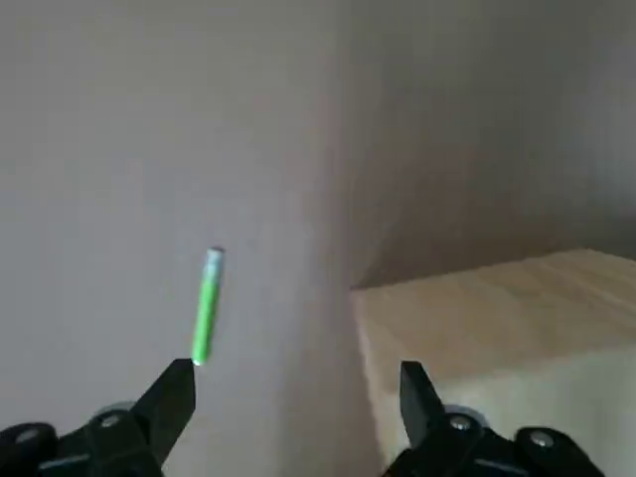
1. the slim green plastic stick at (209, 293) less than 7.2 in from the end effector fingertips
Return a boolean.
false
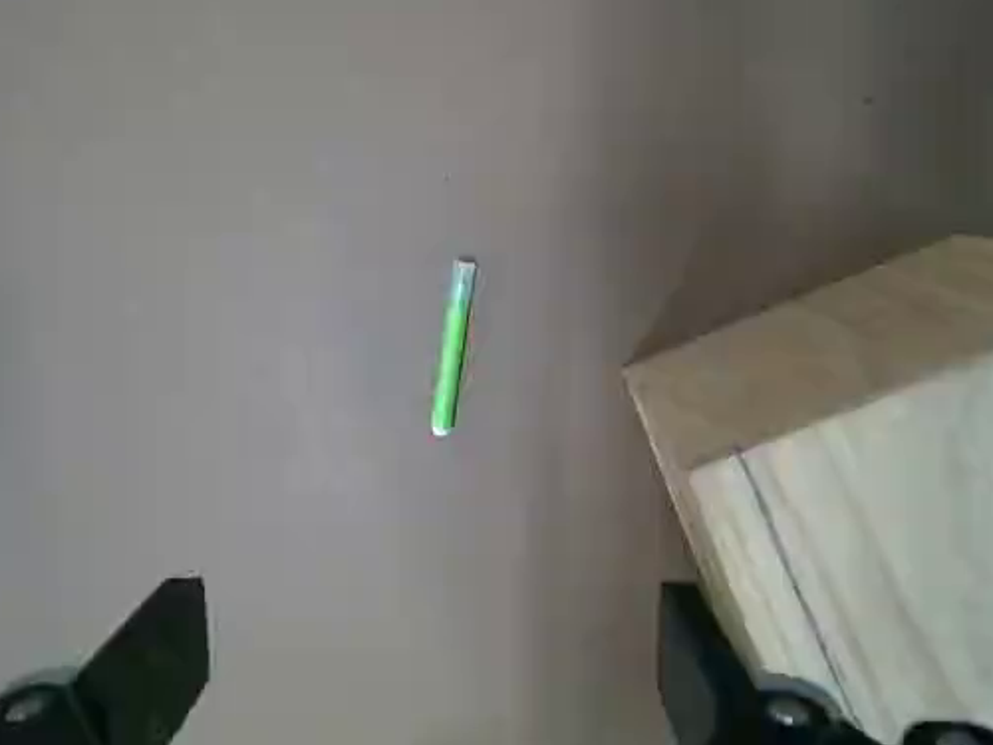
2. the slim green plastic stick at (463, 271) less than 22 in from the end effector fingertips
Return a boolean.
true
